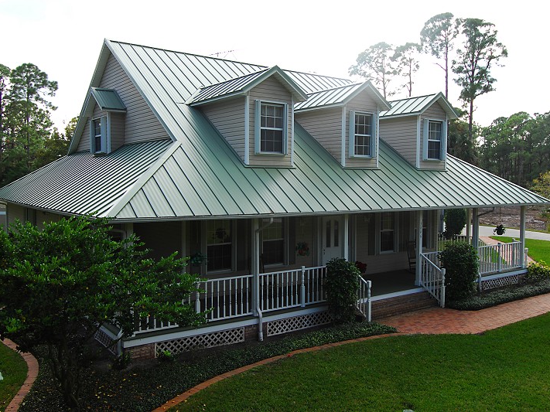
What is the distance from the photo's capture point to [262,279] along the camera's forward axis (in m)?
10.8

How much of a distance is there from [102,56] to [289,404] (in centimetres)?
1317

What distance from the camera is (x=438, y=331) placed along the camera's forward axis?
11.6 m

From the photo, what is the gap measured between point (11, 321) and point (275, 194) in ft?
20.8

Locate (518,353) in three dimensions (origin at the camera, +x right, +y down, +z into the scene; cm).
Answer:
(519, 315, 1002)

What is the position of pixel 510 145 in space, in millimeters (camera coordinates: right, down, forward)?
(37722, -9645, 75294)

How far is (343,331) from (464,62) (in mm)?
40472

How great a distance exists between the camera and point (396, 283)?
14.5 meters

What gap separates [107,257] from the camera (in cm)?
700

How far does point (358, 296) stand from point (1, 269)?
28.4 ft

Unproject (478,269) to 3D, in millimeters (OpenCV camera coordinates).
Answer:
(6671, 2080, 15455)

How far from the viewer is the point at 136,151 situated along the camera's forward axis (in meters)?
13.0

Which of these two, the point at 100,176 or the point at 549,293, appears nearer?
the point at 100,176

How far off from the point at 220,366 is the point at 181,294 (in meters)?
2.08

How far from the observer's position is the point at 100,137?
50.0 feet

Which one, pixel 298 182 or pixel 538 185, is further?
pixel 538 185

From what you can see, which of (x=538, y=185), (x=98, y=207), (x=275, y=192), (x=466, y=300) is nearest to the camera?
(x=98, y=207)

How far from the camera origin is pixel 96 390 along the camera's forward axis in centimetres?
791

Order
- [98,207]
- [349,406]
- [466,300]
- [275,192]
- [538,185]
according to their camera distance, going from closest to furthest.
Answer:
[349,406]
[98,207]
[275,192]
[466,300]
[538,185]

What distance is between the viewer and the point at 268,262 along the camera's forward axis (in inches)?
519

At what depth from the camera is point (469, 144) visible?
36.9 meters

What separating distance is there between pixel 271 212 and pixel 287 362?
10.1 ft

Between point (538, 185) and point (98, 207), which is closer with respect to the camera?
point (98, 207)
